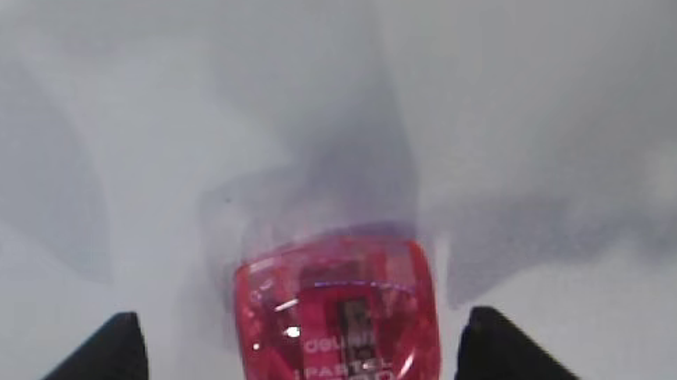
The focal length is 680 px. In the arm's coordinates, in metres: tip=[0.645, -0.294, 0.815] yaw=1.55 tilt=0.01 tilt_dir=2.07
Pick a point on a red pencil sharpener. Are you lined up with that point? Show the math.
Red pencil sharpener: pixel (336, 345)
Going straight down, the gripper lands at: (299, 325)
Offset right in the picture: about 0.006 m
Offset up in the picture: about -0.003 m
Picture right, in the arm's axes = (cos(yaw), sin(yaw)) = (cos(1.55), sin(1.55)) = (0.021, 1.000)
Picture up, in the arm's axes = (-sin(yaw), cos(yaw)) = (-1.000, 0.021)
Move = offset right * picture right + offset up * picture up = 0.006 * (0.021, 1.000) + (-0.003) * (-1.000, 0.021) = (0.003, 0.006) m
Target = tip + move = (0.645, -0.294) + (0.003, 0.006) = (0.648, -0.288) m
Length of the move = sqrt(0.003^2 + 0.006^2) = 0.007 m
Lined up (within 0.02 m)? 0.007 < 0.02, so yes
